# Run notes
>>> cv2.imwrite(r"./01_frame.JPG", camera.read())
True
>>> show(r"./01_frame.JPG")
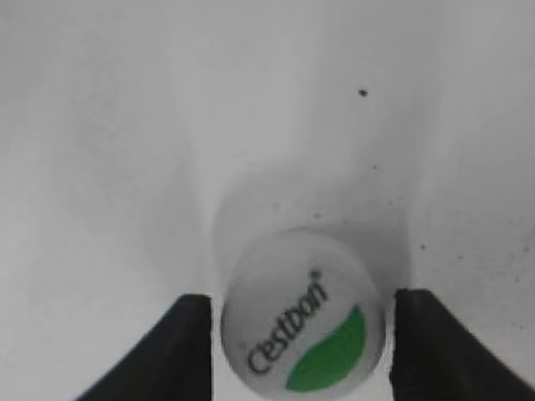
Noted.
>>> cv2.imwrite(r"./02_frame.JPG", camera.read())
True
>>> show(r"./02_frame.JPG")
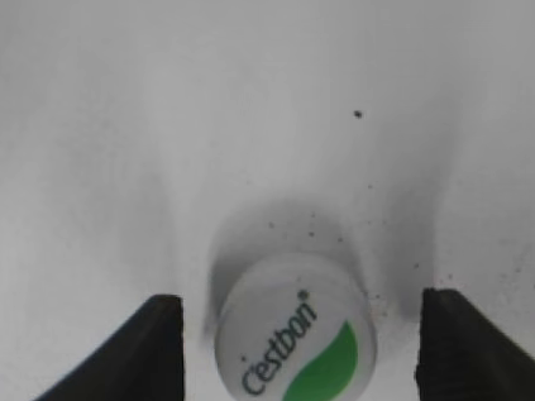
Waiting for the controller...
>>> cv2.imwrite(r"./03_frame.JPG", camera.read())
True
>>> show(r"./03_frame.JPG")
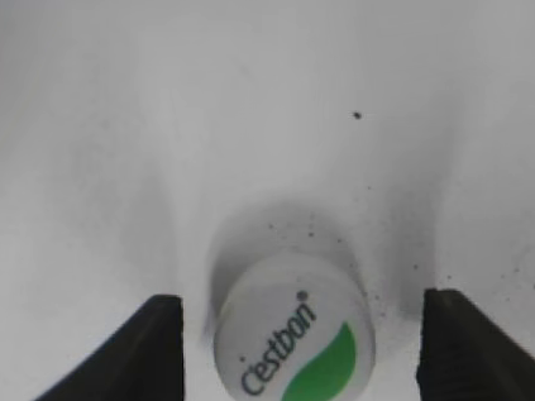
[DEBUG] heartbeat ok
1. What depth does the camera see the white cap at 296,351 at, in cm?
11.2 cm
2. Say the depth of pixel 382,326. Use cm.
12.0 cm
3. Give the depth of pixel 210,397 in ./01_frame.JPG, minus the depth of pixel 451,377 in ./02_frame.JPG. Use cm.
2.3 cm
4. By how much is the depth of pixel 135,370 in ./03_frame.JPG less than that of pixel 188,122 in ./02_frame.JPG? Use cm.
2.1 cm
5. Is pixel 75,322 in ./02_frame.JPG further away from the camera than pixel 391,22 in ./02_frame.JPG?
Yes
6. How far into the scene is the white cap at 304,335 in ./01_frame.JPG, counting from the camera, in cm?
10.9 cm
